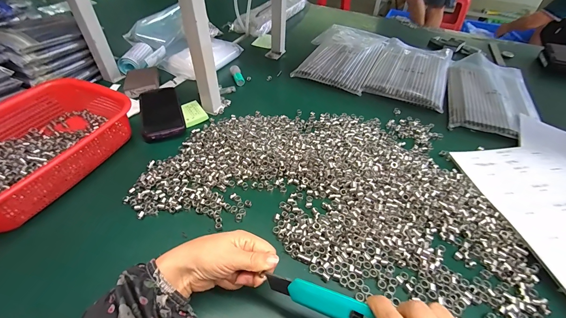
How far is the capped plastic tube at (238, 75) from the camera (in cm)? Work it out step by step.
Edges: (232, 65), (242, 86)
True size ≈ 5.6 cm
Size in the image = √((242 − 232)² + (86 − 65)²) = 23 px
Focal length ≈ 280 px
Depth = focal length × true size ÷ size in the image = 280 × 5.6 ÷ 23 = 68.2 cm
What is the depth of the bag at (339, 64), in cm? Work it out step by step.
Edges: (290, 76), (388, 38)
True size ≈ 29.9 cm
Size in the image = √((388 − 290)² + (76 − 38)²) = 105 px
Depth = focal length × true size ÷ size in the image = 280 × 29.9 ÷ 105 = 79.7 cm
